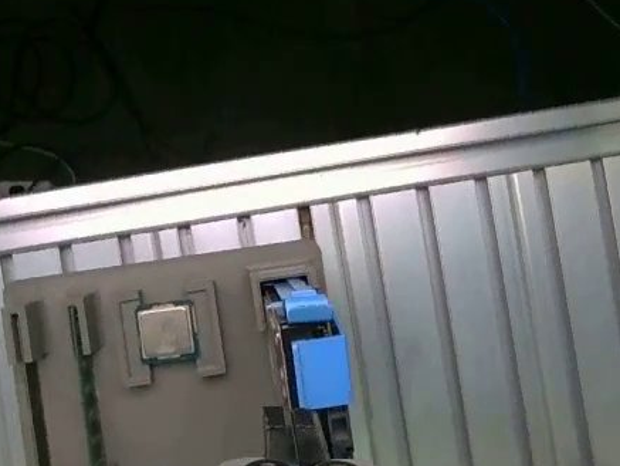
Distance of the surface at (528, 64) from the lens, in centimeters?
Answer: Somewhere near 125.4cm.
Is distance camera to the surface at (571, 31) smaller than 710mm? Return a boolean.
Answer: false
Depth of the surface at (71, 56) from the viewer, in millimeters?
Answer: That's 1151mm.
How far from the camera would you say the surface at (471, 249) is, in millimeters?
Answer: Around 382mm.
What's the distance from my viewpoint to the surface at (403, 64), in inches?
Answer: Depth: 48.2in.
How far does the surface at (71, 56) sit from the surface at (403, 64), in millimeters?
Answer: My estimate is 716mm.
